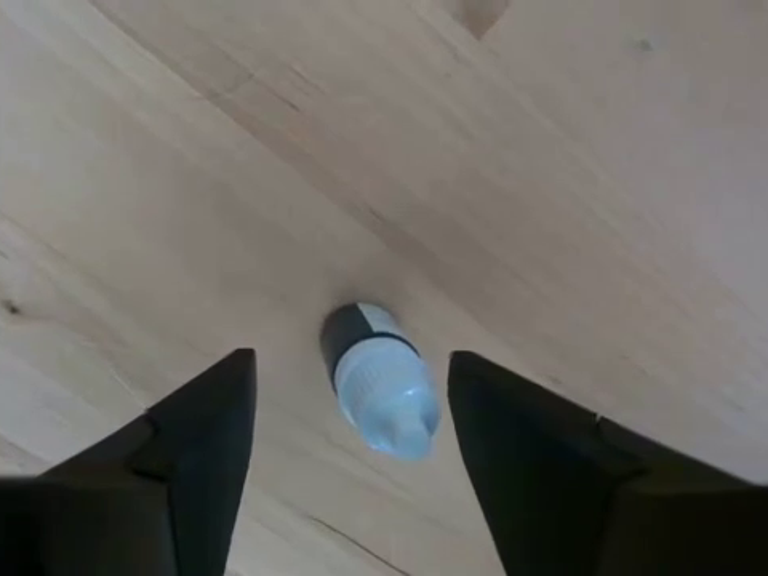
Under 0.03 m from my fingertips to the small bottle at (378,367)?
Yes.

